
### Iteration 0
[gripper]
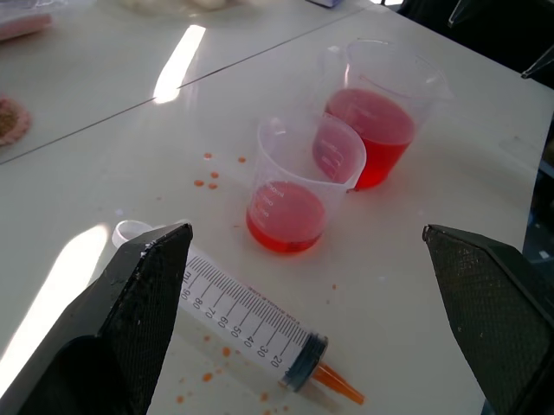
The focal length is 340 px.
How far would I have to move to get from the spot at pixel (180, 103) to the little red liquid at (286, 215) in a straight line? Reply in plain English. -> The Euclidean distance from the spot at pixel (180, 103) to the little red liquid at (286, 215) measures 204 millimetres.
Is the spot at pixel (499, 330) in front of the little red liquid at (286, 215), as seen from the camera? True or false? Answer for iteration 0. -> True

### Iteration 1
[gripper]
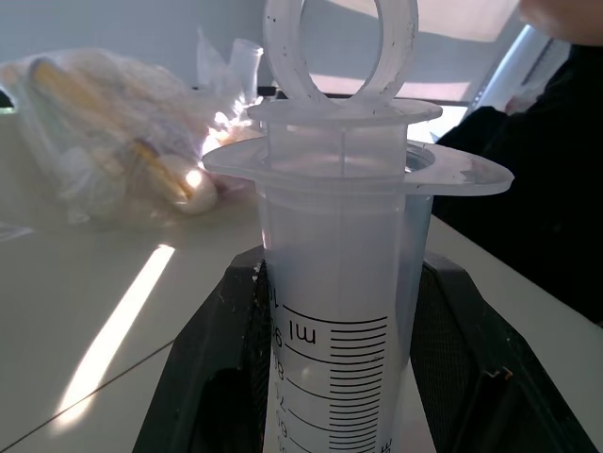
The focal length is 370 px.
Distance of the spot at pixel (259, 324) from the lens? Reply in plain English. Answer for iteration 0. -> The spot at pixel (259, 324) has a depth from the camera of 200 millimetres.
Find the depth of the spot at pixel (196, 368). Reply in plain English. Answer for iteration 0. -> The picture puts the spot at pixel (196, 368) at a depth of 206 millimetres.
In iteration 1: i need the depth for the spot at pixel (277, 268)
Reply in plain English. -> The camera sees the spot at pixel (277, 268) at a depth of 79 millimetres.
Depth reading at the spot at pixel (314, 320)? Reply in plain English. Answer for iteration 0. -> The spot at pixel (314, 320) appears at a camera distance of 242 millimetres.
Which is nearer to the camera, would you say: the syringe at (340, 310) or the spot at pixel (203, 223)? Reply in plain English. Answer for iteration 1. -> Comparing how far the syringe at (340, 310) and the spot at pixel (203, 223) are from the camera, the nearer is the syringe at (340, 310).
